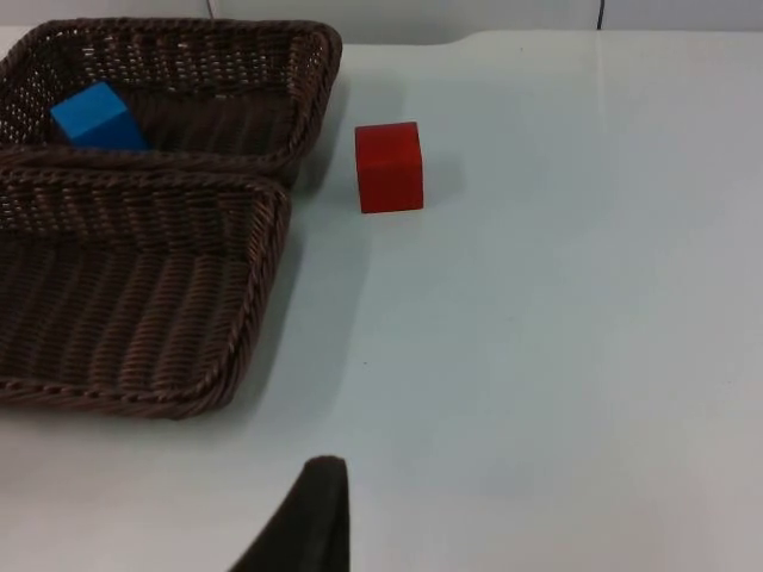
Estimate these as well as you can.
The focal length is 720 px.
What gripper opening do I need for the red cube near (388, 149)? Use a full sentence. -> The real width of the red cube near (388, 149) is roughly 4.8 centimeters.
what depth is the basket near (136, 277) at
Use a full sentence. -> The estimated depth of the basket near (136, 277) from the camera is 53.4 centimeters.
